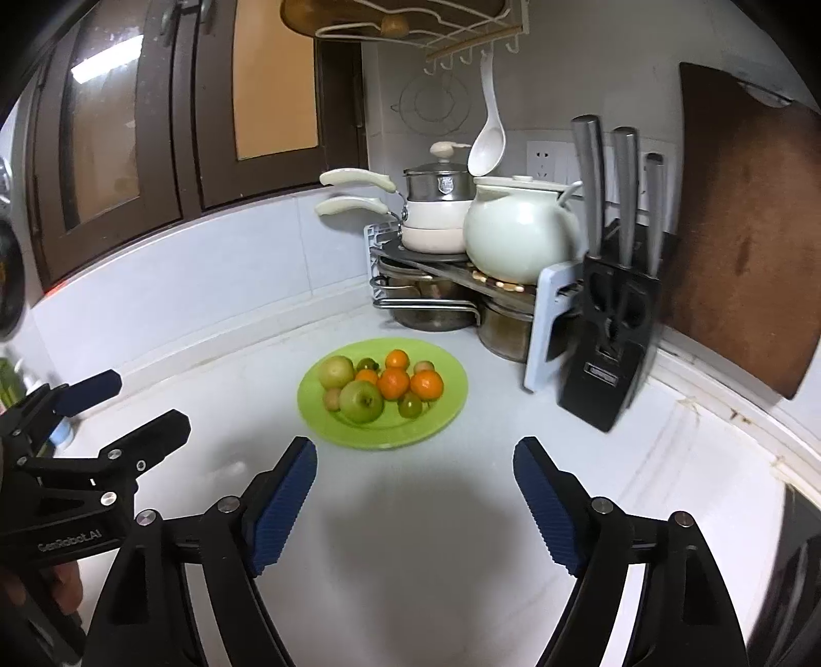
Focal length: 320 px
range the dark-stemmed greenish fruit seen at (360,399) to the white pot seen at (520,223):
267 mm
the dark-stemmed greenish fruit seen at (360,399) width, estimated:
51 mm
